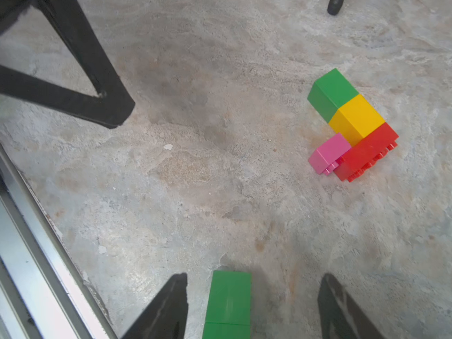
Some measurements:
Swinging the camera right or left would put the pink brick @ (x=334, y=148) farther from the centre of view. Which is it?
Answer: left
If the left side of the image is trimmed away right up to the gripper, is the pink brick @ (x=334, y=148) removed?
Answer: no
